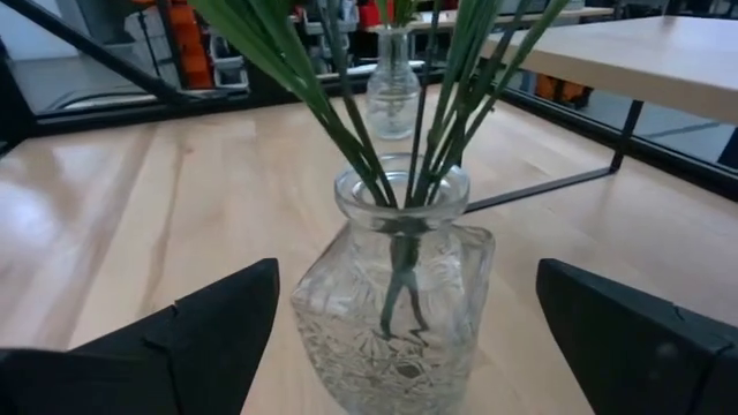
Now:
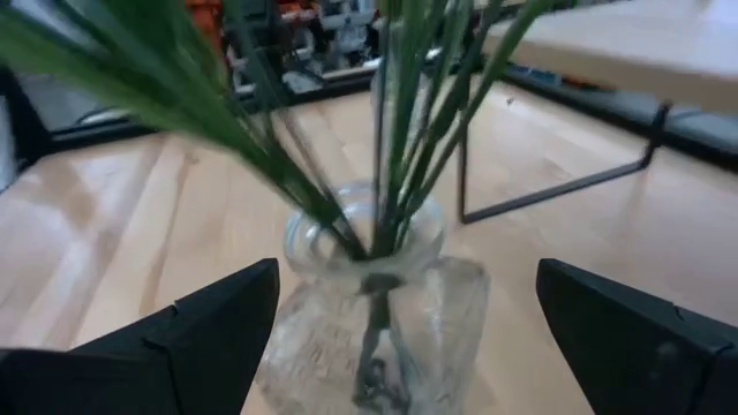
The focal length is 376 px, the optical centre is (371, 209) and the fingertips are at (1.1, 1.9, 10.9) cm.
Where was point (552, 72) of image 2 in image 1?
[531, 84]
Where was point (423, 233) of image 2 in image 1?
[452, 192]
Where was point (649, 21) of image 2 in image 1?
[622, 39]
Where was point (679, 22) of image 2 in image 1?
[647, 41]
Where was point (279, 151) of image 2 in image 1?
[333, 112]
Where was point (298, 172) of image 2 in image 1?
[346, 132]
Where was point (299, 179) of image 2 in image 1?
[347, 138]
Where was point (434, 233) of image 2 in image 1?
[461, 192]
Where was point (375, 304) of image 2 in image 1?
[404, 246]
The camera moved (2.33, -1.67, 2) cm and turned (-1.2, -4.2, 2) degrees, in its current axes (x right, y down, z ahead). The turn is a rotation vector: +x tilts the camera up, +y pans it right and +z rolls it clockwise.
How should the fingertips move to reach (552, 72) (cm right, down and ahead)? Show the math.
Same point in image 1: (531, 84)
Lens distortion: small
Corrected for the turn = (531, 84) rotated by (1.2, 4.2, -2) degrees = (561, 64)
Parallax in x = 561 - 552 = 9 px, too small to triangulate
Depth by eye ≈ 17.4 cm
Right of the camera = (x - centre x) * depth / focal length = (552 - 371) * 17.4 / 376 = 8.4 cm
Down from the camera = (y - centre y) * depth / focal length = (72 - 209) * 17.4 / 376 = -6.3 cm
Offset = (right, down, depth) - fingertips = (8.4, -6.3, 17.4) - (1.1, 1.9, 10.9) = (7.3, -8.2, 6.5) cm
Would the fingertips close on that exact spot? no
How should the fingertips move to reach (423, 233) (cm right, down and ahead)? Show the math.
Same point in image 1: (452, 192)
Lens distortion: small
Corrected for the turn = (452, 192) rotated by (1.2, 4.2, -2) degrees = (481, 180)
Parallax in x = 481 - 423 = 58 px
Pixels from centre = 481 - 371 = 110 px
Depth = (focal length * move right - pixels from centre * move ahead) / parallax = (376 * 2.33 - 110 * 2) / 58 = (876.08 - 220) / 58 = 656.08 / 58 = 11.3 cm
Right of the camera = (x - centre x) * depth / focal length = (423 - 371) * 11.3 / 376 = 1.6 cm
Down from the camera = (y - centre y) * depth / focal length = (233 - 209) * 11.3 / 376 = 0.7 cm
Offset = (right, down, depth) - fingertips = (1.6, 0.7, 11.3) - (1.1, 1.9, 10.9) = (0.5, -1.2, 0.4) cm
Would the fingertips close on that exact spot? maybe
